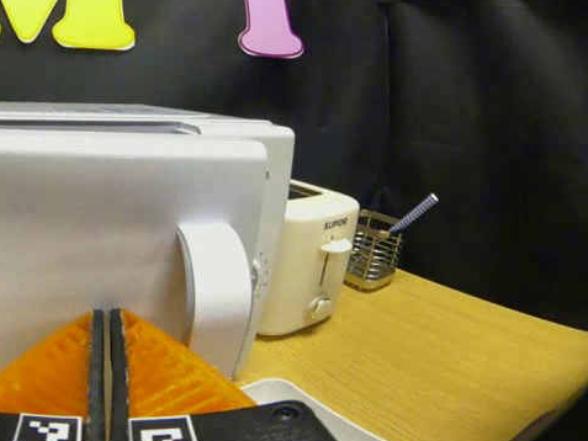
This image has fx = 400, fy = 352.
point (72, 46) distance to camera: 0.497 m
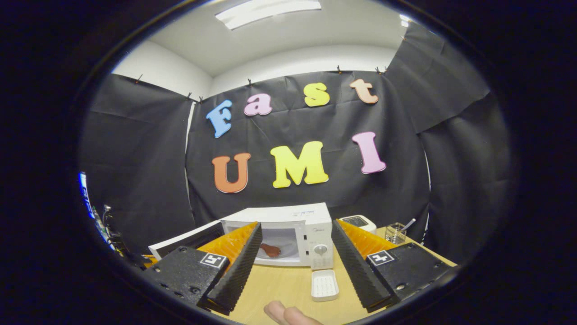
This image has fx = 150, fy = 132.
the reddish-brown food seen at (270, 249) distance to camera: 0.533 m
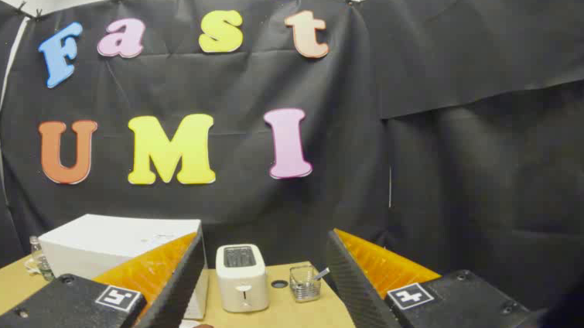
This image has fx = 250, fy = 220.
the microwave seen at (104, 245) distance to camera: 0.454 m
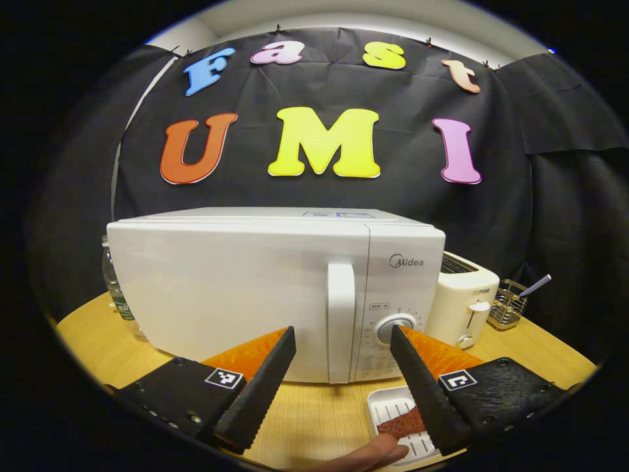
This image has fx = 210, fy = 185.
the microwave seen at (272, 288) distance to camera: 0.167 m
